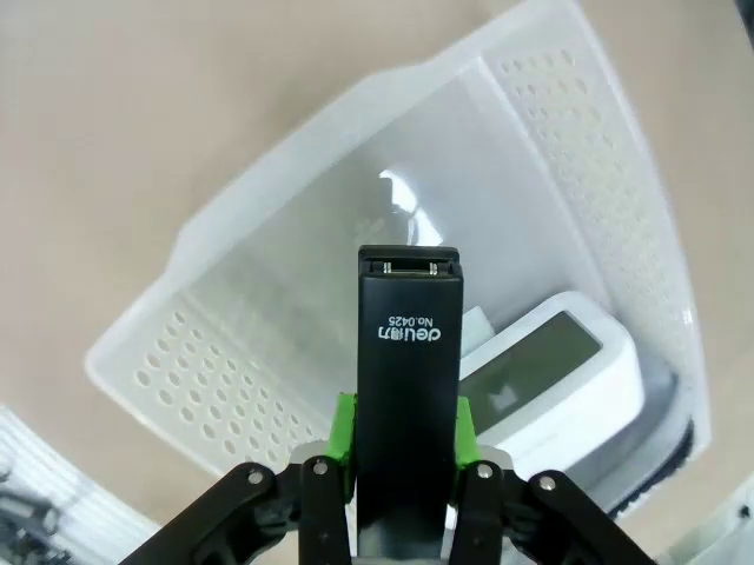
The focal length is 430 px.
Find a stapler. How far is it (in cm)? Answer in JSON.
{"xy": [408, 387], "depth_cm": 10.8}
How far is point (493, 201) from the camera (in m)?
0.206
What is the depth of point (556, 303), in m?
0.224
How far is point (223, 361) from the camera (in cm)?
20.6
